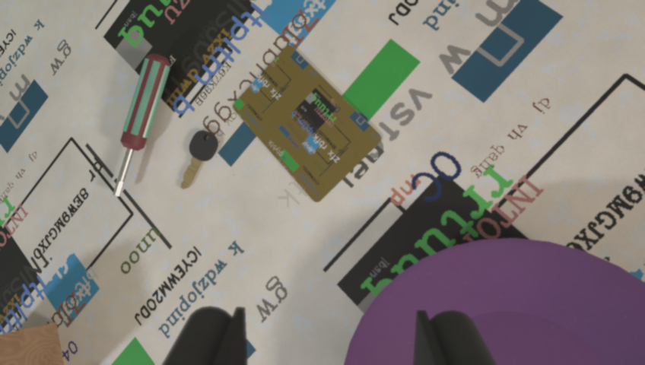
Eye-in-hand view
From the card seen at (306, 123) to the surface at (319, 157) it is 0.9 inches.
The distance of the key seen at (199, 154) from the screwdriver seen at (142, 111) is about 1.9 inches.
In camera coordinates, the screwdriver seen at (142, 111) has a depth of 11.5 inches.
